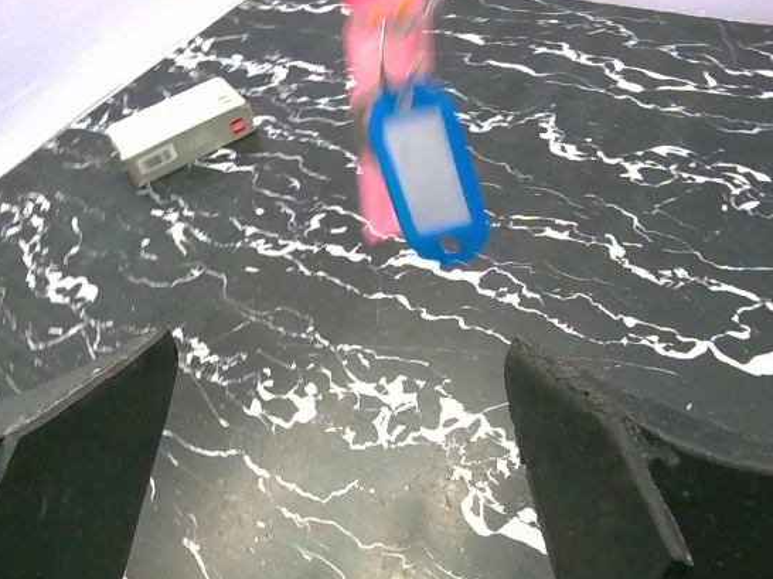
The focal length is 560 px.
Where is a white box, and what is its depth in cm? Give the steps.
Position in the image: (181, 129)
Edge pixels: (121, 159), (244, 98)
Span in the image = √((244 - 121)² + (159 - 98)²) = 137 px
Real span ≈ 11.4 cm
Distance from the camera = focal length × real span / span in the image = 560 × 11.4 / 137 = 46.6 cm
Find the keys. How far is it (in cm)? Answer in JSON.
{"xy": [426, 170], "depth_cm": 13.4}
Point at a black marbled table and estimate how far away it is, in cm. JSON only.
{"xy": [637, 191], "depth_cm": 39.3}
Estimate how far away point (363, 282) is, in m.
0.373
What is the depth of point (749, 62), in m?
0.474
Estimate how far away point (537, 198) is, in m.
0.402
